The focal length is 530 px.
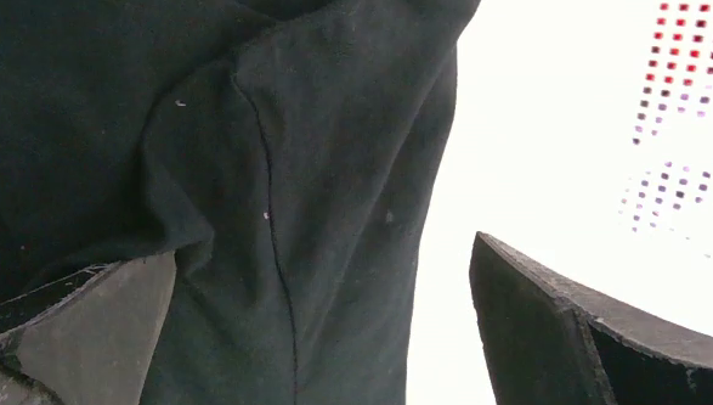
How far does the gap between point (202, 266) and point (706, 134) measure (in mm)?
445

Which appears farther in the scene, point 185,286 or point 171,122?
point 185,286

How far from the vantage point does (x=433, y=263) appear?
0.266 meters

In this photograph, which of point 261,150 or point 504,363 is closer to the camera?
point 504,363

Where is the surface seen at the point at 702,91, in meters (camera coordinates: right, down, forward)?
(0.281, -0.090, 0.439)

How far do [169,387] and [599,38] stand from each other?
0.332 meters

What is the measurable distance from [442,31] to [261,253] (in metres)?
0.102

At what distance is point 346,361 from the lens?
21.2 cm

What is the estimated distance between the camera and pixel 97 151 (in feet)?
0.414

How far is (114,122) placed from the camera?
5.00 inches

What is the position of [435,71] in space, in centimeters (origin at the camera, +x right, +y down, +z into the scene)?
(2.9, -4.8, 19.3)

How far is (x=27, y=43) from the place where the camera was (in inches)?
4.41

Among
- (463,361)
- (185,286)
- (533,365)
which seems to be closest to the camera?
(533,365)

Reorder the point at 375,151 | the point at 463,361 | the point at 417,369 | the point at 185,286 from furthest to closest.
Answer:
the point at 463,361 > the point at 417,369 > the point at 375,151 > the point at 185,286

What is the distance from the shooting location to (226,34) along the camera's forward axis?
140 millimetres

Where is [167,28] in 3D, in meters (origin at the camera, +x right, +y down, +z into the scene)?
(-0.048, -0.044, 0.128)

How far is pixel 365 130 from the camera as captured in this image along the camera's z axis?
6.99 inches

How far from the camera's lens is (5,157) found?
116 millimetres

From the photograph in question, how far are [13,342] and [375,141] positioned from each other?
129mm

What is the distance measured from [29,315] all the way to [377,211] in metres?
0.133

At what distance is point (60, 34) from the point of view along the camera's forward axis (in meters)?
0.115

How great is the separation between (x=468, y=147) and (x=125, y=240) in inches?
6.97

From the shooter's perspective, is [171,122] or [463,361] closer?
[171,122]
